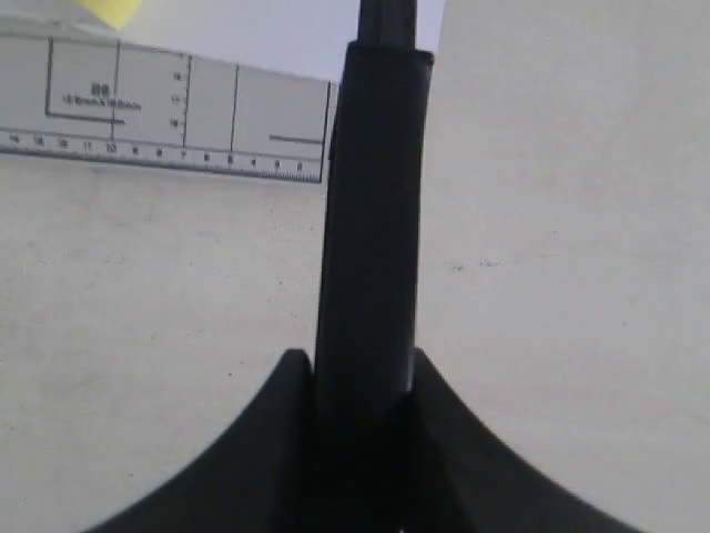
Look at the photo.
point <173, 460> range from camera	287 millimeters
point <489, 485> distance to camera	68 millimeters
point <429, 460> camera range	75 millimeters
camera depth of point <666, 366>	292 millimeters
